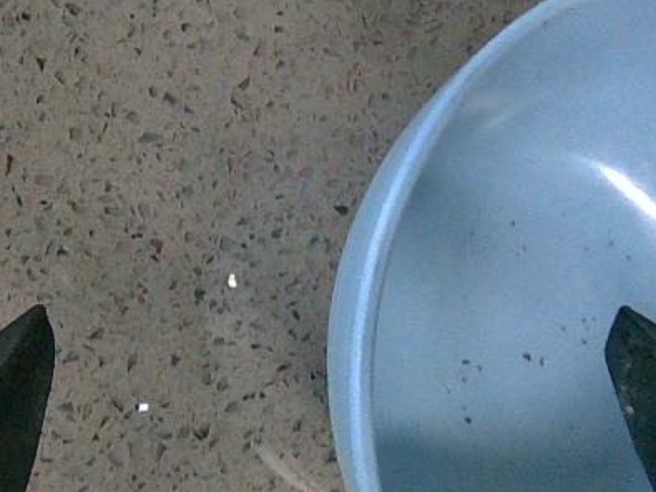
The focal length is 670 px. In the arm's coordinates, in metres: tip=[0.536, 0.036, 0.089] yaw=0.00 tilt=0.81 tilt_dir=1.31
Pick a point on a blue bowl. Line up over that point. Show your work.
Blue bowl: pixel (600, 165)
Going straight down, the gripper lands at: (319, 330)
Error right in the image ≈ 0.080 m
Error up in the image ≈ 0.041 m
Image right, in the arm's axes = (cos(yaw), sin(yaw)) = (cos(0.00), sin(0.00)) = (1.000, 0.000)
Image up, in the arm's axes = (-sin(yaw), cos(yaw)) = (0.000, 1.000)
Move = error right × image right + error up × image up = 0.080 × (1.000, 0.000) + 0.041 × (0.000, 1.000) = (0.080, 0.041) m
New position = tip + move = (0.536, 0.036) + (0.080, 0.041) = (0.616, 0.077) m
Distance to move = √(0.080² + 0.041²) = 0.090 m
Lined up to begin with (within 0.02 m)? 0.090 ≥ 0.02, so no
